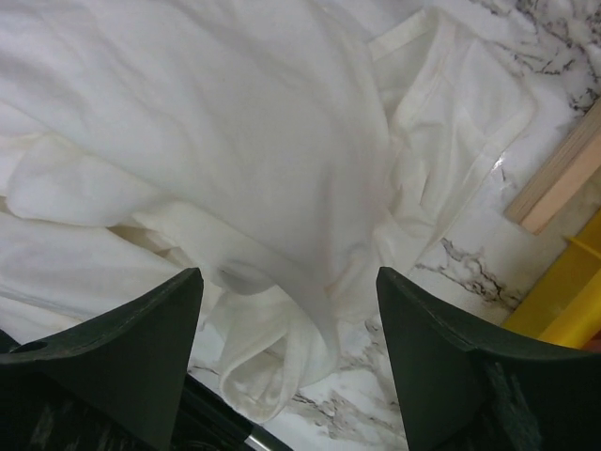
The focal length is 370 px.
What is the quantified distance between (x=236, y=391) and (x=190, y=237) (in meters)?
0.103

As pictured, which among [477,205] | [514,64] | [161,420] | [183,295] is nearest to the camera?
[161,420]

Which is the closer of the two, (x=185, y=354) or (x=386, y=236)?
(x=185, y=354)

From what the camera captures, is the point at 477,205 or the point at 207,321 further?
the point at 207,321

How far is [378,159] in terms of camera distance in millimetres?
190

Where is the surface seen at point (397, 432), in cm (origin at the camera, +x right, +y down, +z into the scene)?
(7.2, 15.6, 27.8)

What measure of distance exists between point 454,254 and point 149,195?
0.178 m

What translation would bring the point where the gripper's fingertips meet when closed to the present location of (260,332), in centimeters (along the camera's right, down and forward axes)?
(-1.9, 4.3, 7.1)

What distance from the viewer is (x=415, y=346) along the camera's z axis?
99 millimetres

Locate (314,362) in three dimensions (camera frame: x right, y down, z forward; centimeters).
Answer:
(0.6, 7.6, 20.7)

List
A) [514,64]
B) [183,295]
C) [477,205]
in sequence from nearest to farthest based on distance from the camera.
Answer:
[183,295] < [514,64] < [477,205]

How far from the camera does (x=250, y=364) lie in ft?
0.760

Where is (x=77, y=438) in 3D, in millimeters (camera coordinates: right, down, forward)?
(-43, 40, 70)

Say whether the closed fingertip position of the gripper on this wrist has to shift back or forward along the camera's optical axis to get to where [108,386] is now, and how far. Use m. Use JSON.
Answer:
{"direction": "back", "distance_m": 0.071}

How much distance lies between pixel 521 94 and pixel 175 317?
7.98 inches

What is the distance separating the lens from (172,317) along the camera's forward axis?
0.380ft

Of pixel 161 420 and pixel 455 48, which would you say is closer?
pixel 161 420

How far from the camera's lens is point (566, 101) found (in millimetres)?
194

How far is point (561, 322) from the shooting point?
17.3cm

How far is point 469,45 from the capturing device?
19.2cm

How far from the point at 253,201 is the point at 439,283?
14.0cm

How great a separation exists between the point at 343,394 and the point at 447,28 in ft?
0.810

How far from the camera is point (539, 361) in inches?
1.85

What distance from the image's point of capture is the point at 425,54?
196mm

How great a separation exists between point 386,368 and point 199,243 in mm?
166

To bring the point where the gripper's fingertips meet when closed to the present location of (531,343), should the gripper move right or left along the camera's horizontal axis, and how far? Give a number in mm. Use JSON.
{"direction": "right", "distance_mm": 51}

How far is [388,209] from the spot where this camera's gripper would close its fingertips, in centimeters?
8.6
